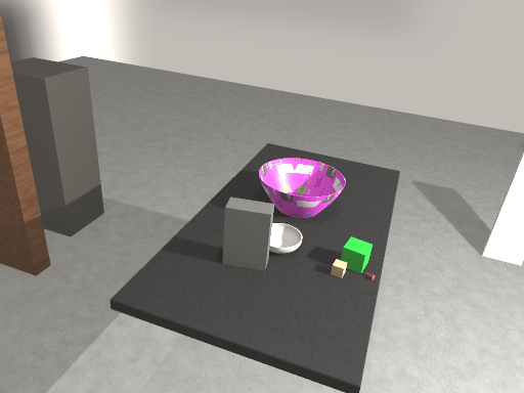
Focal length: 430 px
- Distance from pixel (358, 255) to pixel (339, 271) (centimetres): 6
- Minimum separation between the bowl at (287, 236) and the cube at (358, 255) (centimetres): 11
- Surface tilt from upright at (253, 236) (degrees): 0
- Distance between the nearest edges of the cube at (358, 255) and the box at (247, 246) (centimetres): 18
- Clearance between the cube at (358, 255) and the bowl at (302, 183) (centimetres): 14
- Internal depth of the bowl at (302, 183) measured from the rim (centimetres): 9
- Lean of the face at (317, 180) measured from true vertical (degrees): 31
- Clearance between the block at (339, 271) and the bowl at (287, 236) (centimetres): 10
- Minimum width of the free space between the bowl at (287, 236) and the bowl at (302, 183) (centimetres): 7
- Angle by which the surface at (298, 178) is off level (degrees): 57
